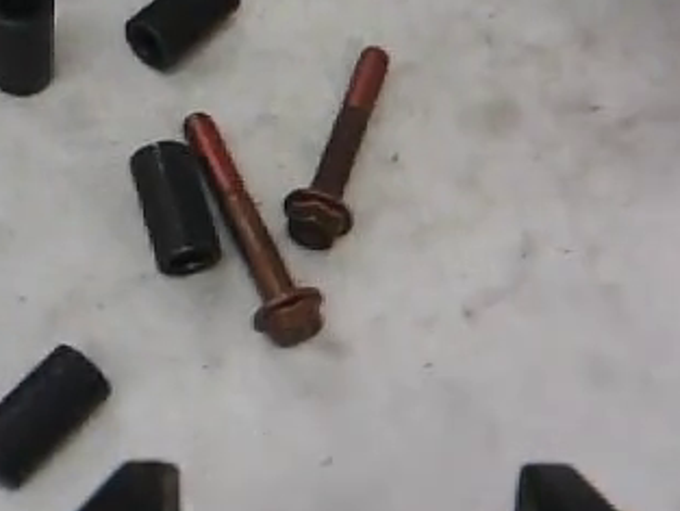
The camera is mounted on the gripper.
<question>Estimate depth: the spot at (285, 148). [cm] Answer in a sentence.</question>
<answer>The spot at (285, 148) sits 32.0 cm from the camera.</answer>
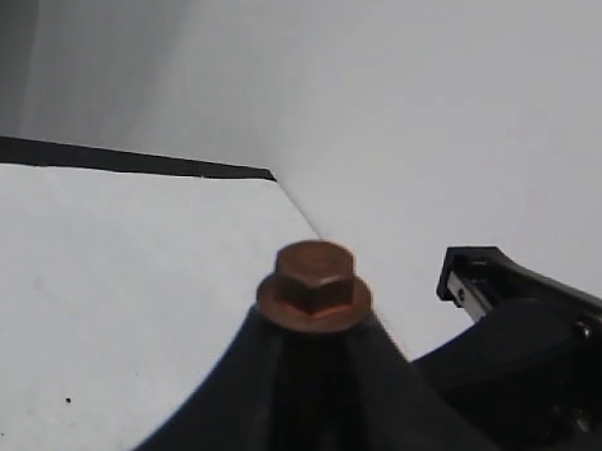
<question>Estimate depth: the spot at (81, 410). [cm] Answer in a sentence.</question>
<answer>The spot at (81, 410) sits 42.7 cm from the camera.</answer>
